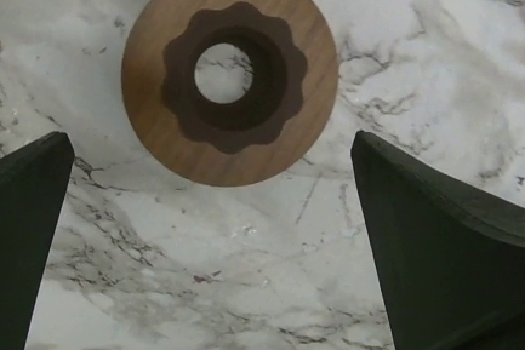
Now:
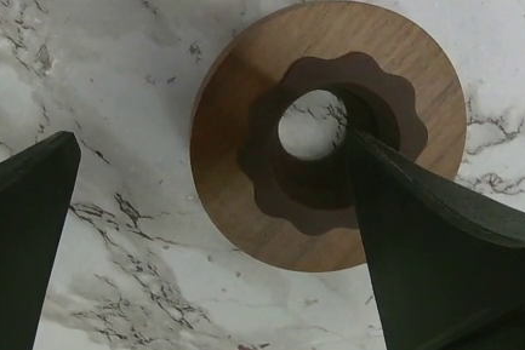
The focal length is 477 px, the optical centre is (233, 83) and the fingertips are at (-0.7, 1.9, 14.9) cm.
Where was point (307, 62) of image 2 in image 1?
[203, 13]
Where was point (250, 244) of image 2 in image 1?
[183, 167]
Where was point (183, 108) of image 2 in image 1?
[115, 71]
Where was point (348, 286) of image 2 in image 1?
[278, 209]
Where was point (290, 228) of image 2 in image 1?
[212, 150]
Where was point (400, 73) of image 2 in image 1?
[277, 14]
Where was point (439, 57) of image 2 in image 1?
out of view
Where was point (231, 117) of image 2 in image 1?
[149, 66]
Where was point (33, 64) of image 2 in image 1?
out of view
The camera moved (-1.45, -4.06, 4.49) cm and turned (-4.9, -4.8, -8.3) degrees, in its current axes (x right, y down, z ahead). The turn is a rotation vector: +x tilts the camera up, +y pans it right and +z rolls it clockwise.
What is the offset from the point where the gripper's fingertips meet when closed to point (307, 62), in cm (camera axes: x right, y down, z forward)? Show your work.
Same point in image 1: (203, 13)
Lens distortion: small
Without the rotation = (203, 13) rotated by (4.9, 4.8, 8.3) degrees = (256, -30)
Parallax in y = -30 - 62 = -92 px
Pixels from centre = -30 - 83 = -113 px
Depth = (focal length * move down - pixels from centre * move ahead) / parallax = (477 * (-4.06) - (-113) * 4.49) / (-92) = (-1936.62 - (-507.37)) / (-92) = -1429.25 / (-92) = 15.5 cm
Right of the camera = (x - centre x) * depth / focal length = (307 - 233) * 15.5 / 477 = 2.4 cm
Down from the camera = (y - centre y) * depth / focal length = (62 - 83) * 15.5 / 477 = -0.7 cm
From the fingertips = (right, down, depth) - fingertips = (2.4, -0.7, 15.5) - (-0.7, 1.9, 14.9) = (3.1, -2.6, 0.6) cm
If I closed now, would that point be between the fingertips? no
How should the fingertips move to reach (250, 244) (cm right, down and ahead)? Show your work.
Same point in image 1: (183, 167)
Lens distortion: small
Without the rotation = (183, 167) rotated by (4.9, 4.8, 8.3) degrees = (215, 120)
Parallax in y = 120 - 244 = -124 px
Pixels from centre = 120 - 83 = 37 px
Depth = (focal length * move down - pixels from centre * move ahead) / parallax = (477 * (-4.06) - 37 * 4.49) / (-124) = (-1936.62 - 166.13) / (-124) = -2102.75 / (-124) = 17.0 cm
Right of the camera = (x - centre x) * depth / focal length = (250 - 233) * 17.0 / 477 = 0.6 cm
Down from the camera = (y - centre y) * depth / focal length = (244 - 83) * 17.0 / 477 = 5.7 cm
From the fingertips = (right, down, depth) - fingertips = (0.6, 5.7, 17.0) - (-0.7, 1.9, 14.9) = (1.3, 3.8, 2.1) cm
If I closed now, would that point be between the fingertips? no
